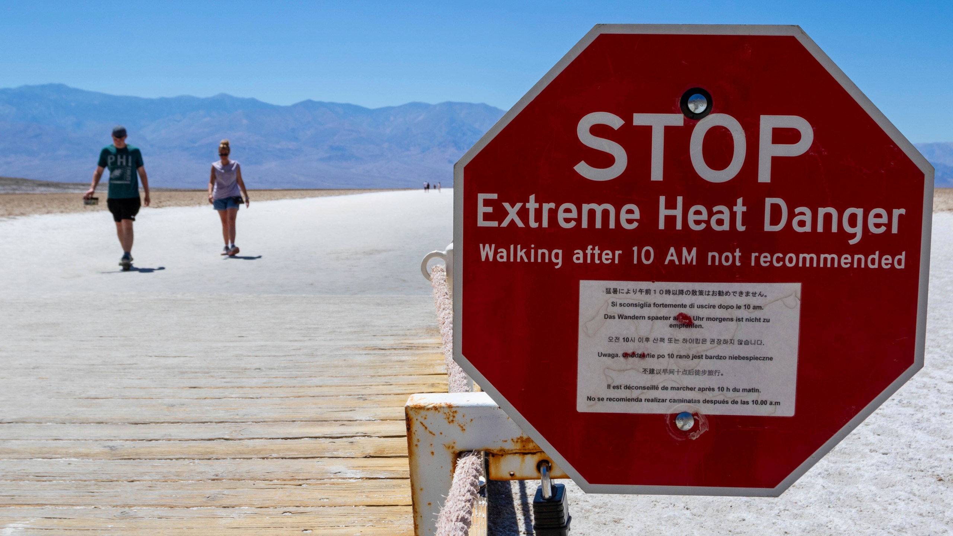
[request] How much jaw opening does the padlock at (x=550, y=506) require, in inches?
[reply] About 1.9 inches.
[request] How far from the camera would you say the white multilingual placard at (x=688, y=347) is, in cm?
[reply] About 125.2 centimetres from the camera.
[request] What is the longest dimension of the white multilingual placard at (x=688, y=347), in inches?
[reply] It's 10.1 inches long.
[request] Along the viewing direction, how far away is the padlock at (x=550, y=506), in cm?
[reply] I'd estimate 145.7 centimetres.
